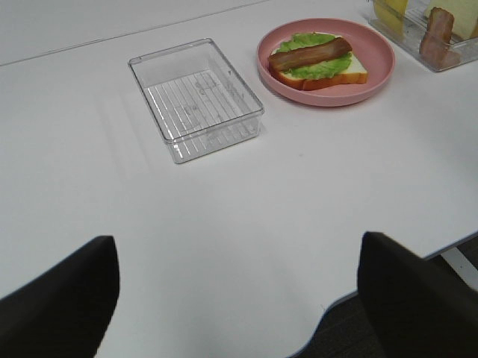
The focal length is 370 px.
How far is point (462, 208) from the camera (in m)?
0.419
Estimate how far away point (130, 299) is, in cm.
36.1
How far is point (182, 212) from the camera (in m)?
0.426
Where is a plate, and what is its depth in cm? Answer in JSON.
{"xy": [372, 48], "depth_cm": 59.6}
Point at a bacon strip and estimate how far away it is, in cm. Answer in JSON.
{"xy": [281, 61], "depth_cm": 56.0}
